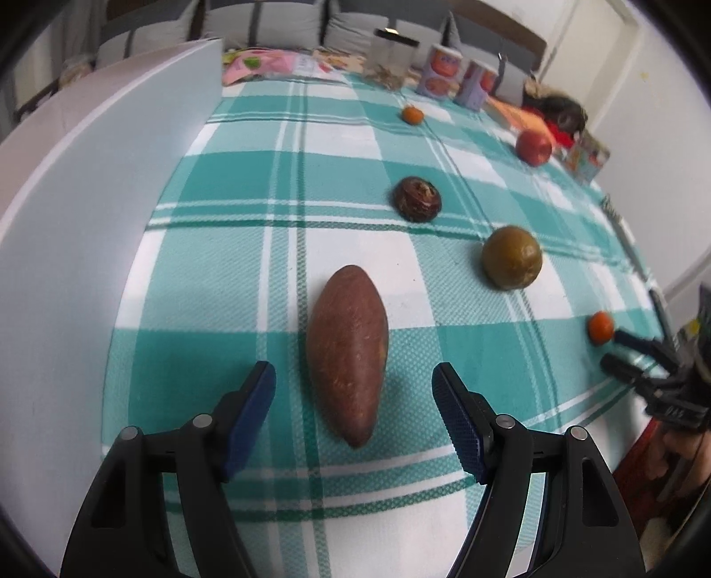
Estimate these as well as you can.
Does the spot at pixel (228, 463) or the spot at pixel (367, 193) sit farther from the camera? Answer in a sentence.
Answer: Between the spot at pixel (367, 193) and the spot at pixel (228, 463), the one that lies farther from the camera is the spot at pixel (367, 193).
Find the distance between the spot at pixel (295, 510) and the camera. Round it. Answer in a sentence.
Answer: The spot at pixel (295, 510) lies at roughly 4 in from the camera.
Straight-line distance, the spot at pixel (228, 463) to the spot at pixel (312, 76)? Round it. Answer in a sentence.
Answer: A straight line from the spot at pixel (228, 463) to the spot at pixel (312, 76) would be 20 in long.
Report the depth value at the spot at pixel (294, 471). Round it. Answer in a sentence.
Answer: The spot at pixel (294, 471) is at a depth of 4 in.
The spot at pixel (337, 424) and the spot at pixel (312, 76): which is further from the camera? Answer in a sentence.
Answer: Between the spot at pixel (337, 424) and the spot at pixel (312, 76), the more distant from the lens is the spot at pixel (312, 76).
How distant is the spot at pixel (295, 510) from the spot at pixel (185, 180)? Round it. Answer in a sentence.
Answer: From the spot at pixel (185, 180) to the spot at pixel (295, 510) it is 10 in.
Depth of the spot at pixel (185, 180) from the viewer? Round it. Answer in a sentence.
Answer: The spot at pixel (185, 180) lies at roughly 7 in from the camera.
